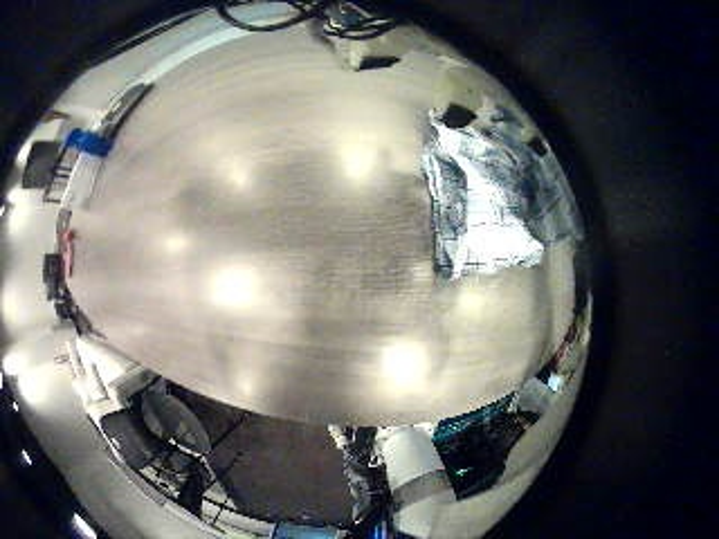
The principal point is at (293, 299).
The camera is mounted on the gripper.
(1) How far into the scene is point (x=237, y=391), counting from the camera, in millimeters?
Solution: 186
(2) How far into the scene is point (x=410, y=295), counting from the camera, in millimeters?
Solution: 136
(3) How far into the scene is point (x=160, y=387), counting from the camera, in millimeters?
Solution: 1041
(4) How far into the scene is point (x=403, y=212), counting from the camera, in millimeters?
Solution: 127
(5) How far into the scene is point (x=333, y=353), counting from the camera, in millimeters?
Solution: 157
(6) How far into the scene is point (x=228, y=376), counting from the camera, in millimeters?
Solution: 186
